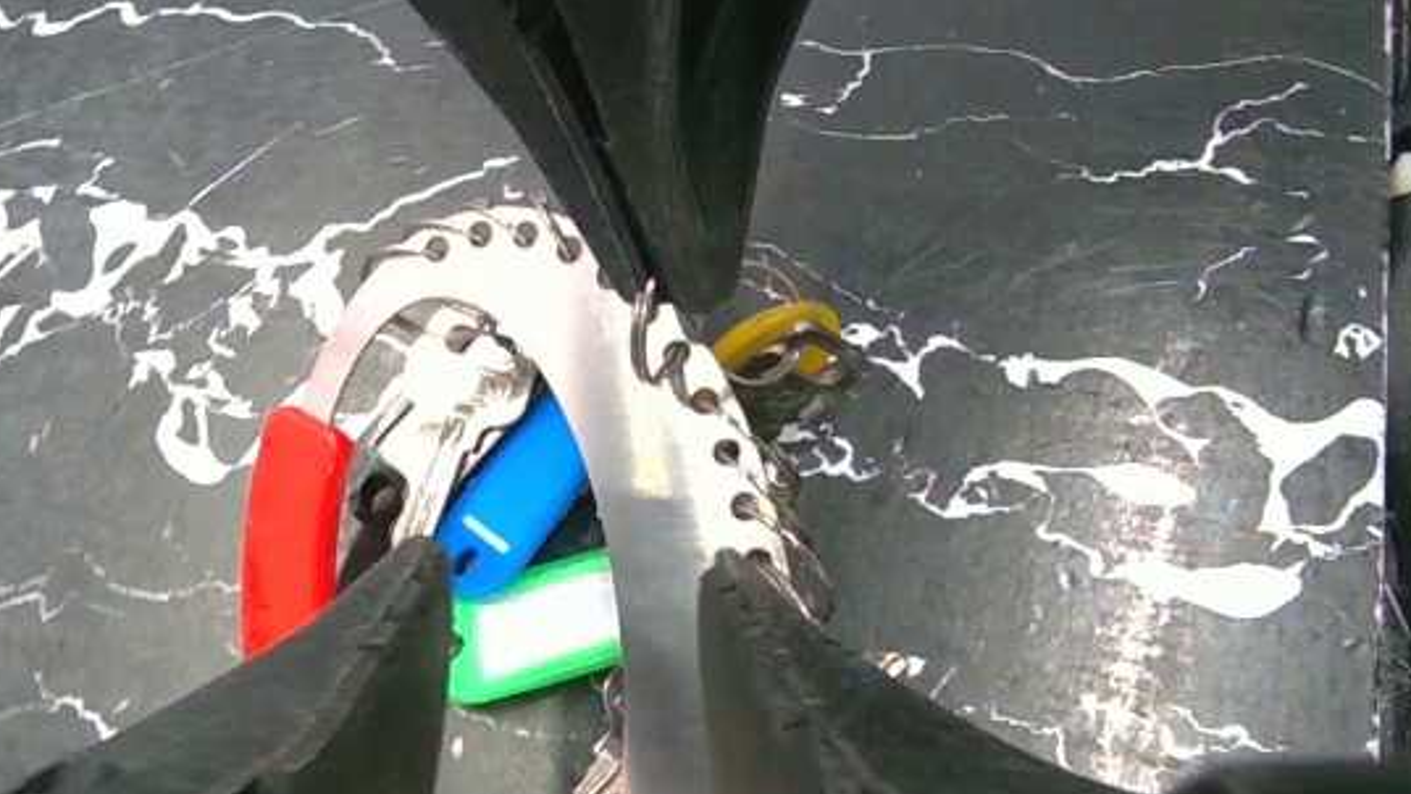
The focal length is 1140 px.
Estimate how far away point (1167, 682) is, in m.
0.173
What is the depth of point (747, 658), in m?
0.101
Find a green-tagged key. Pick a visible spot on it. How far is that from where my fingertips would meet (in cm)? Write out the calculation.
Where the fingertips would meet: pixel (570, 562), depth ≈ 14.9 cm
Green-tagged key: pixel (537, 632), depth ≈ 18.5 cm
Forward = object depth - fingertip depth = 18.5 - 14.9 = 3.6 cm
Right of the fingertips ≈ -0.6 cm
Down from the fingertips ≈ 1.6 cm
Distance = √(forward² + right² + down²) = √(3.6² + (-0.6)² + 1.6²) = 4.0 cm
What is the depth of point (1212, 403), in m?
0.186
